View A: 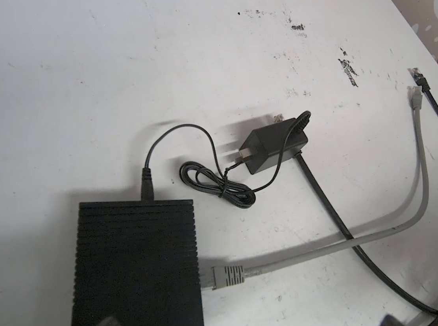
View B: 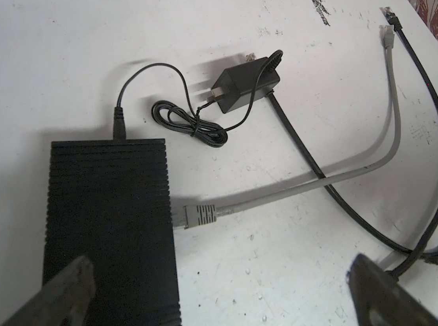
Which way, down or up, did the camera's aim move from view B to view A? up
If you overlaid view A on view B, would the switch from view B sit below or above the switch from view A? above
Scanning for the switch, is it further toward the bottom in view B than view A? no
